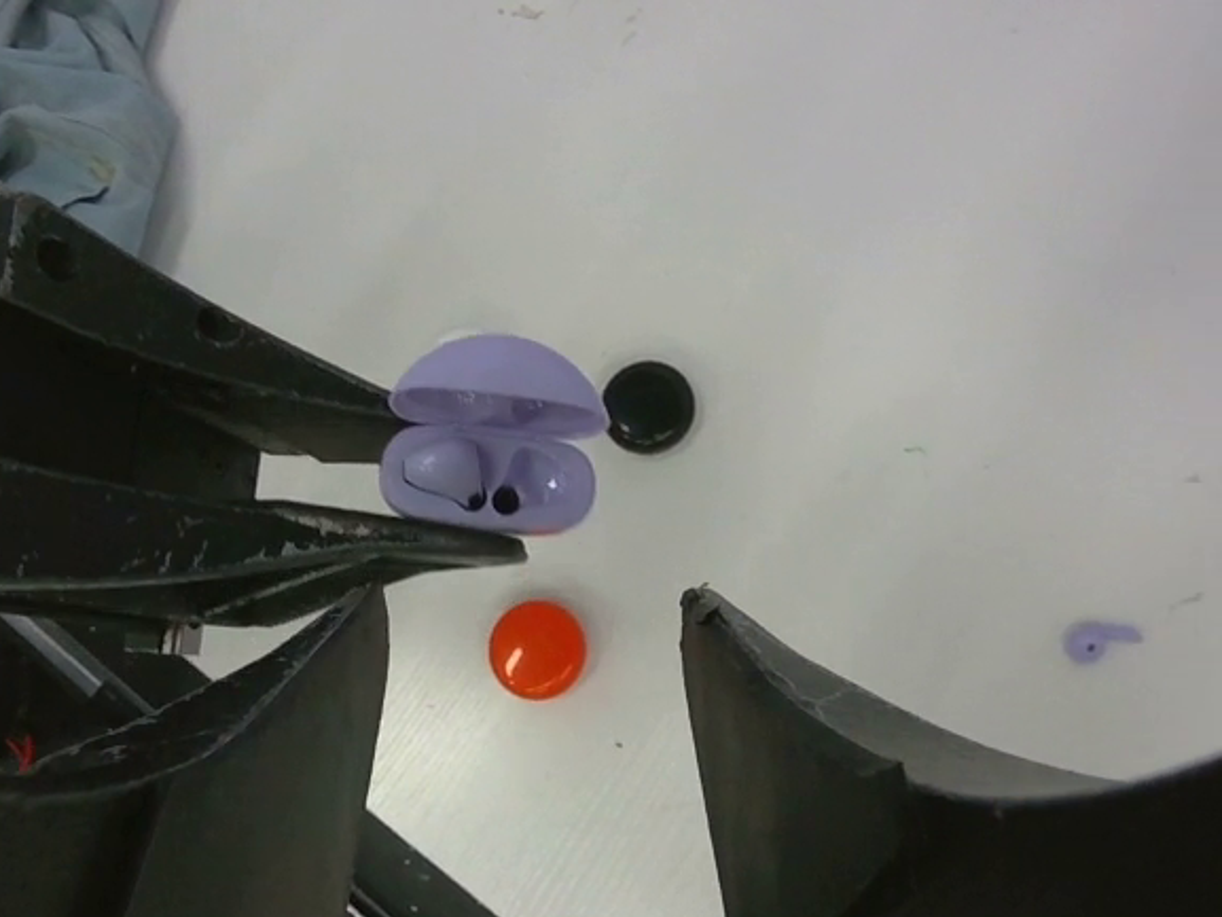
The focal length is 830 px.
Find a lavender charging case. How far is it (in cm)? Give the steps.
Position in the image: (498, 403)
Endpoints: (479, 528), (511, 336)
Size in pixels = sqrt((511 - 479)^2 + (528 - 336)^2) = 195 px
True size: about 4.2 cm
Depth = focal length * true size / size in pixels = 830 * 4.2 / 195 = 17.9 cm
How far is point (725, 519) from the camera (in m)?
0.421
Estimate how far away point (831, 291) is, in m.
0.437
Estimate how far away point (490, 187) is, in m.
0.484
